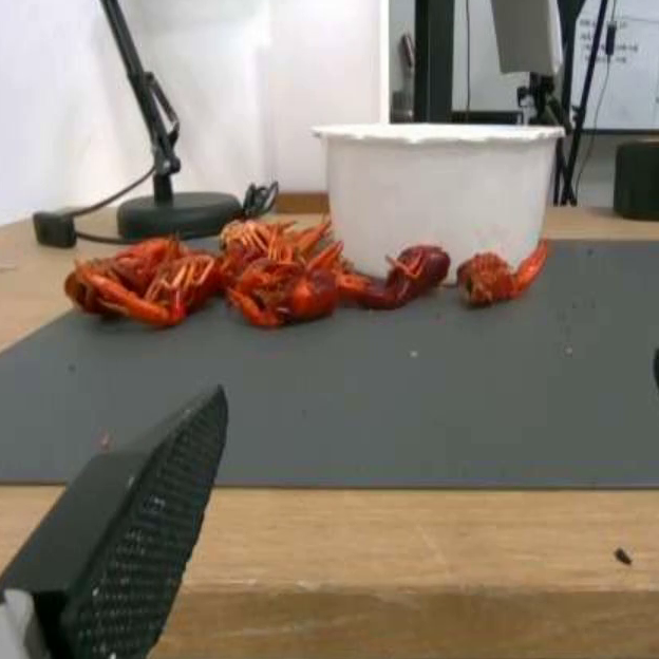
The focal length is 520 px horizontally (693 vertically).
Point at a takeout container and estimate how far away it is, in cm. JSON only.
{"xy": [464, 189], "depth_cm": 37.4}
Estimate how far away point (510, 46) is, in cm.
142.0
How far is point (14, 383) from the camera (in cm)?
27.1
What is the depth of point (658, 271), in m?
0.443
